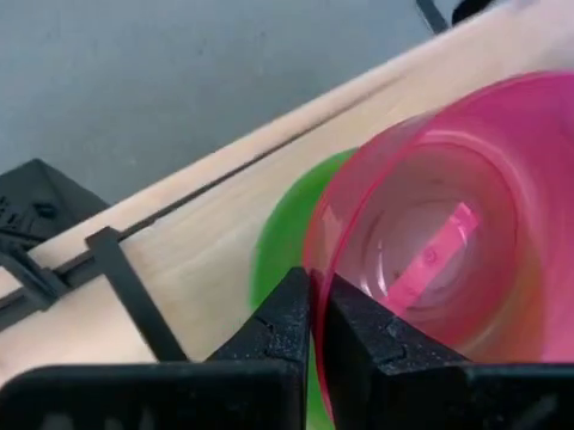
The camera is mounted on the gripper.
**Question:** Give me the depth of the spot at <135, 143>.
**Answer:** 111.9 centimetres

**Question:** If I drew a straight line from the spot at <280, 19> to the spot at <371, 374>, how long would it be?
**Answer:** 139.0 centimetres

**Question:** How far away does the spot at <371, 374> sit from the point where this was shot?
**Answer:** 6.1 centimetres

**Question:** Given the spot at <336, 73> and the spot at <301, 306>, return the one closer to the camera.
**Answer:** The spot at <301, 306>

